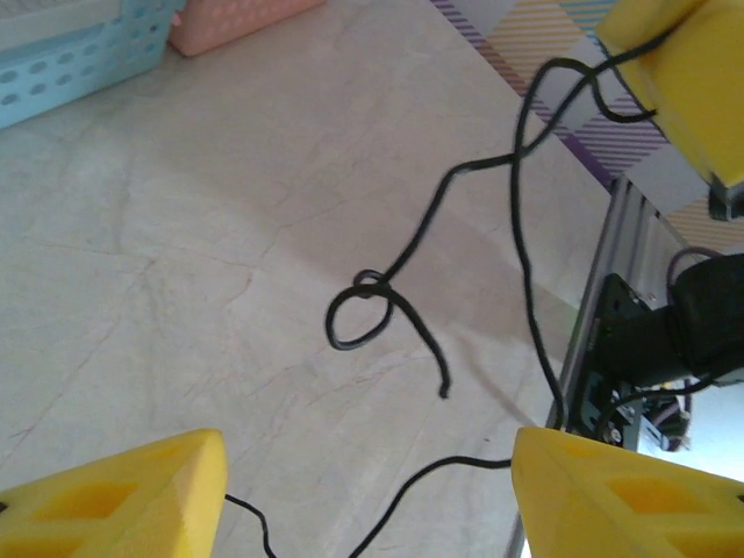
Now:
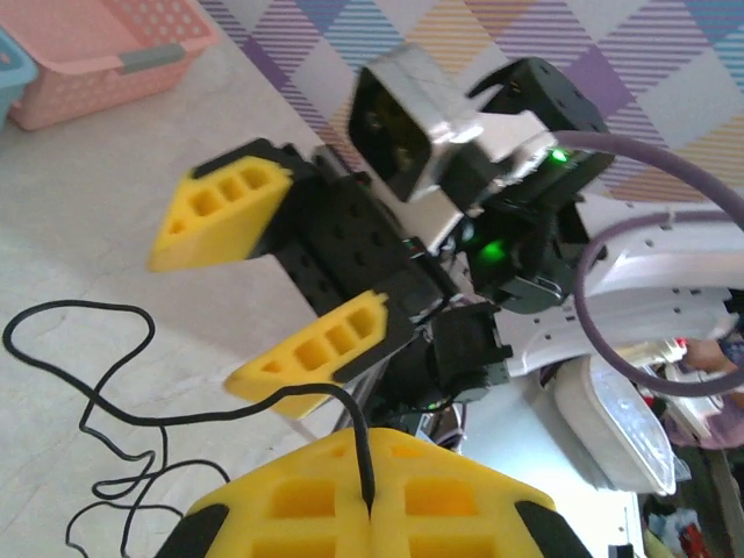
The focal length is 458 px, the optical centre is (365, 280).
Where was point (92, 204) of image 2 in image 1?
[262, 141]
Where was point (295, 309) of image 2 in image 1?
[489, 266]
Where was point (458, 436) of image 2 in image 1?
[685, 420]
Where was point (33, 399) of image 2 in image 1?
[230, 382]
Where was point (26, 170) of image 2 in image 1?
[190, 103]
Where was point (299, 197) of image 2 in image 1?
moved
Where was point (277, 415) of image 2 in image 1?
[487, 398]
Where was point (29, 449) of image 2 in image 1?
[234, 444]
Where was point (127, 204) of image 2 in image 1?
[297, 140]
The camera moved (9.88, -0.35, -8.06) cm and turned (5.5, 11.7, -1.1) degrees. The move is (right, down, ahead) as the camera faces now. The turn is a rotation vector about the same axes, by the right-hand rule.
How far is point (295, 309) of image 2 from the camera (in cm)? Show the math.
Same point in image 1: (489, 266)
Lens distortion: small
Without the rotation = (489, 266) rotated by (-5.5, -11.7, 1.1) degrees = (392, 311)
Parallax in x = 392 - 295 = 97 px
Pixels from centre = 392 - 365 = 27 px
Depth = (focal length × move right - pixels from centre × move ahead) / parallax = (458 × 9.88 - 27 × (-8.06)) / 97 = (4525.04 - (-217.62)) / 97 = 4742.66 / 97 = 48.9 cm
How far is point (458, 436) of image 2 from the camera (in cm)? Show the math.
Same point in image 1: (685, 420)
Lens distortion: small
Without the rotation = (685, 420) rotated by (-5.5, -11.7, 1.1) degrees = (567, 456)
Parallax in x = 567 - 458 = 109 px
Pixels from centre = 567 - 365 = 202 px
Depth = (focal length × move right - pixels from centre × move ahead) / parallax = (458 × 9.88 - 202 × (-8.06)) / 109 = (4525.04 - (-1628.12)) / 109 = 6153.16 / 109 = 56.5 cm
